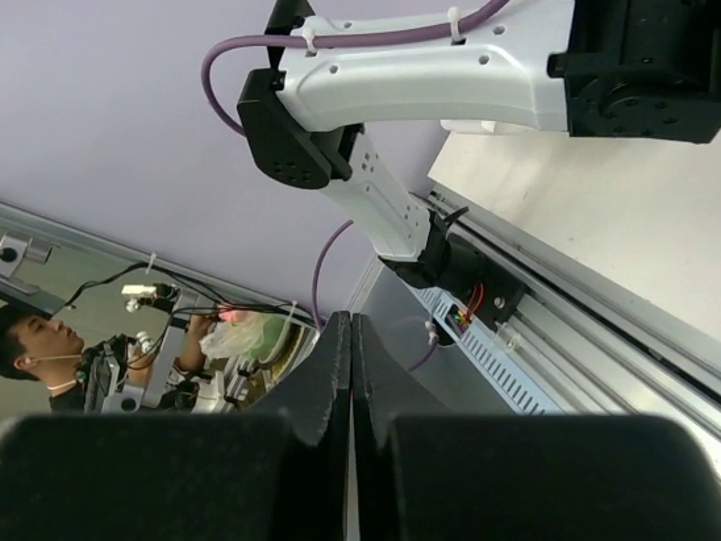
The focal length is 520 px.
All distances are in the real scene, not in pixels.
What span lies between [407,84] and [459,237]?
478 millimetres

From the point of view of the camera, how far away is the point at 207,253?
890mm

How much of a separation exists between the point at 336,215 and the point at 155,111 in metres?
0.34

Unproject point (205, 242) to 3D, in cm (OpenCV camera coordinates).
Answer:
(-26.5, -4.8, 88.2)

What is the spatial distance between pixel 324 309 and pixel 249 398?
1.840 feet

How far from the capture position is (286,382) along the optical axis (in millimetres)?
95

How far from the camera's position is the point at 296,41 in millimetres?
330

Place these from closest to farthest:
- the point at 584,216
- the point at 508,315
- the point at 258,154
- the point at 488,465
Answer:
1. the point at 488,465
2. the point at 258,154
3. the point at 584,216
4. the point at 508,315

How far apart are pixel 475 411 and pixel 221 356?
0.75 meters

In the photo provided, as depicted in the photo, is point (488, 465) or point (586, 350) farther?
point (586, 350)

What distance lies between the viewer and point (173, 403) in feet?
4.79

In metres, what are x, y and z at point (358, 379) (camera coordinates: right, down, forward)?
(0.000, 0.020, 0.096)

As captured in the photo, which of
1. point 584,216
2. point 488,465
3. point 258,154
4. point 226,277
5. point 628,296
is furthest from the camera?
point 226,277

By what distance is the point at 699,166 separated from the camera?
0.47 metres

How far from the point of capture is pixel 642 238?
496 mm

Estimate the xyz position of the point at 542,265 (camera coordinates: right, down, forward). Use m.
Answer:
(0.215, -0.006, 0.609)

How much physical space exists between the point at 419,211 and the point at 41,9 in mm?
595

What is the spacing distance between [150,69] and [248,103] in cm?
51.7

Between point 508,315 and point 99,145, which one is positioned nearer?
point 508,315

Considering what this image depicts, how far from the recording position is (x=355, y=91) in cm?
31.9

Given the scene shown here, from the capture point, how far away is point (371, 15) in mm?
818

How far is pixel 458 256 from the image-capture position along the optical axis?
65.7 cm

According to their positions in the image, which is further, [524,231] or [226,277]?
[226,277]
